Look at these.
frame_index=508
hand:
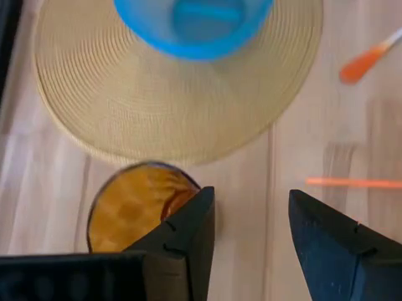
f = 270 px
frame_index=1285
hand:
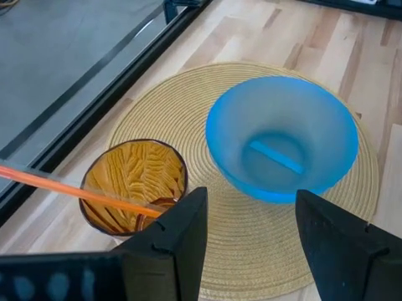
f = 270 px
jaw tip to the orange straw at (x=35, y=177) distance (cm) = 17.0
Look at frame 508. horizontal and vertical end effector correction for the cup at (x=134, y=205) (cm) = 7.7 left and 4.4 down
